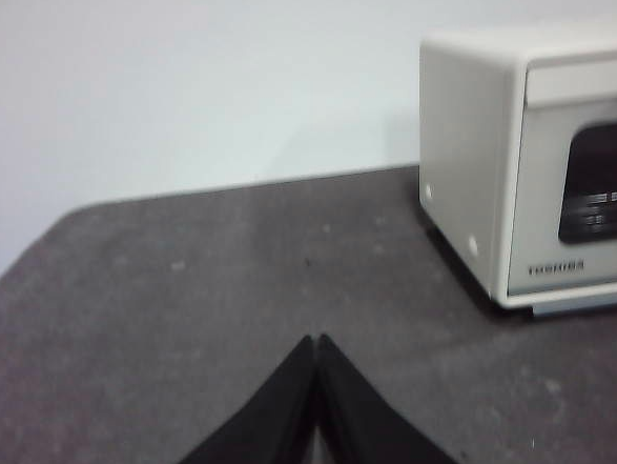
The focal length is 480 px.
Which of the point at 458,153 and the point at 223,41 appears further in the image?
the point at 223,41

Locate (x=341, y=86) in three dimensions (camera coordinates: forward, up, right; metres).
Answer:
(0.696, 0.212, 0.048)

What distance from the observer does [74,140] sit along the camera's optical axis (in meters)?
0.704

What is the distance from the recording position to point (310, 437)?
0.105 m

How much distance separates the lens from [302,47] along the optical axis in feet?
2.193

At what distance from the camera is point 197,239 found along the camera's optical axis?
0.584 metres

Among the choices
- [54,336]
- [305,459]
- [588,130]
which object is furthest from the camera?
[54,336]

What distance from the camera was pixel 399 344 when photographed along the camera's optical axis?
1.199 ft

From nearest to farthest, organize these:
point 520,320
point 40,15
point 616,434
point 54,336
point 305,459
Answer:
point 305,459 → point 616,434 → point 520,320 → point 54,336 → point 40,15

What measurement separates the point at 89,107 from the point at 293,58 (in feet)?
0.976

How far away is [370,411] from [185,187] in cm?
70.3

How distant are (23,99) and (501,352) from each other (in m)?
0.687

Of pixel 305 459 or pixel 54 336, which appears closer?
pixel 305 459

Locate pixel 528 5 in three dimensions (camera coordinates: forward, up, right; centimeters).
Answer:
(66.0, 31.3, 30.4)

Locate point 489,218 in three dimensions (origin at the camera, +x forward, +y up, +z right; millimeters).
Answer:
(339, 10, 129)

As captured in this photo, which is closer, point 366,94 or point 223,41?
point 223,41

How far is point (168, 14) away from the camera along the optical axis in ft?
2.108

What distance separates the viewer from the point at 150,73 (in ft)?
2.205

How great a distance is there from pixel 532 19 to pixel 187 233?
21.96 inches

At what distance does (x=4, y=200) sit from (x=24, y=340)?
396 mm

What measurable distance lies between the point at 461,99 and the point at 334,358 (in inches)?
12.15

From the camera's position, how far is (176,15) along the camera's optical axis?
2.109 ft

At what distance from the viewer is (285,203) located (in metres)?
0.660
